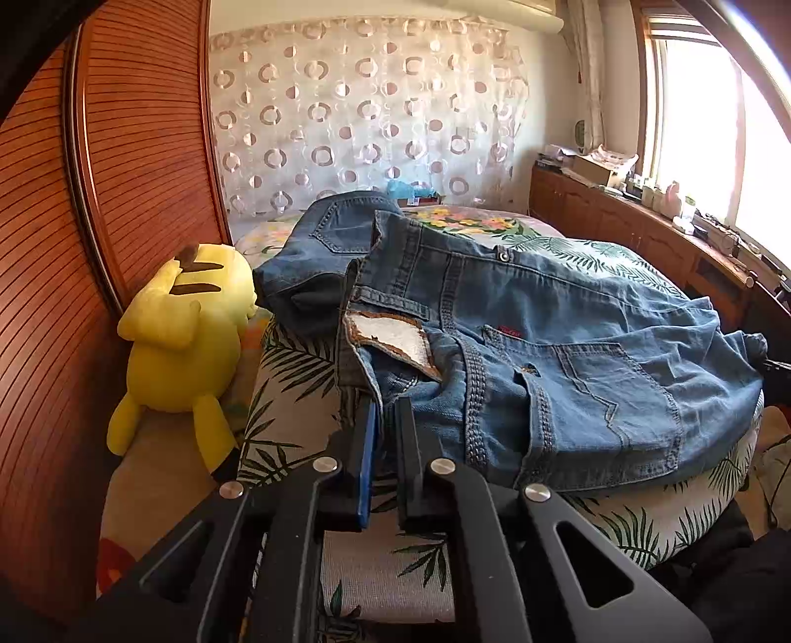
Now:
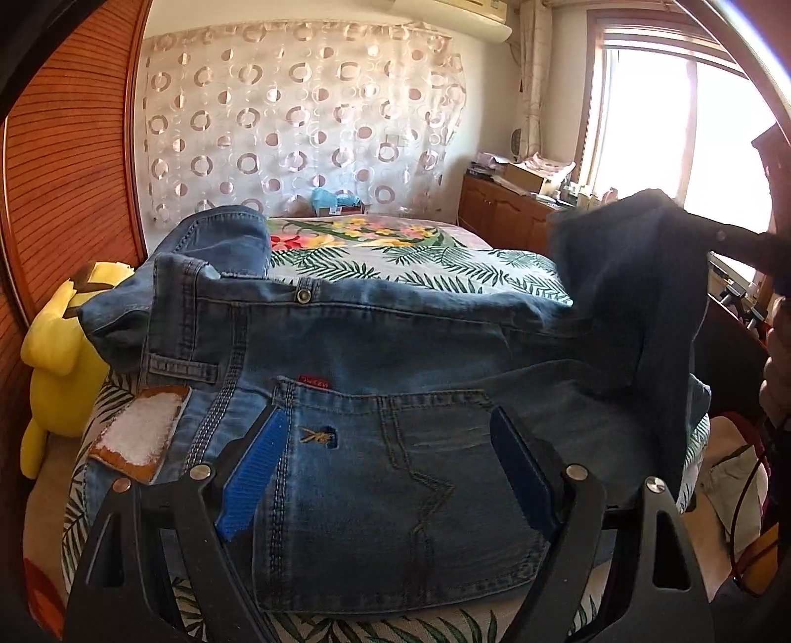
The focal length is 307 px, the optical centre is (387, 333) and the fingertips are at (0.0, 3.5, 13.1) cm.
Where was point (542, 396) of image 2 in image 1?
[654, 351]
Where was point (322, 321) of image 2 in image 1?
[512, 281]
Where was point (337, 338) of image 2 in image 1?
[523, 297]
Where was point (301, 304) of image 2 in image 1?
[503, 262]
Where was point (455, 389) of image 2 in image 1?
[602, 341]
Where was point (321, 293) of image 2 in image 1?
[513, 256]
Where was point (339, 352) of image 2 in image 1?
[525, 309]
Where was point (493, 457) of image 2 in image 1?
[635, 388]
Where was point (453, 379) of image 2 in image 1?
[595, 336]
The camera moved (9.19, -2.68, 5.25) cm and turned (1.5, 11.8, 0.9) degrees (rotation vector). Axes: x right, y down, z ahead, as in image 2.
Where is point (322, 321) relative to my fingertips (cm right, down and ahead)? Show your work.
Same point in image 1: (512, 281)
Lens distortion: too large to triangulate
Depth ≈ 19.2 cm
Right of the camera = (x - centre x) × depth / focal length = (322 - 387) × 19.2 / 307 = -4.1 cm
Down from the camera = (y - centre y) × depth / focal length = (321 - 333) × 19.2 / 307 = -0.8 cm
From the fingertips = (right, down, depth) - fingertips = (-4.1, -0.8, 19.2) - (0.0, 3.5, 13.1) = (-4.1, -4.3, 6.1) cm
Between the fingers? no
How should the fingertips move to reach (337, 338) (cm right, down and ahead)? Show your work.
Same point in image 1: (523, 297)
Lens distortion: too large to triangulate
Depth ≈ 19.9 cm
Right of the camera = (x - centre x) × depth / focal length = (337 - 387) × 19.9 / 307 = -3.2 cm
Down from the camera = (y - centre y) × depth / focal length = (338 - 333) × 19.9 / 307 = 0.3 cm
From the fingertips = (right, down, depth) - fingertips = (-3.2, 0.3, 19.9) - (0.0, 3.5, 13.1) = (-3.2, -3.2, 6.8) cm
Between the fingers? no
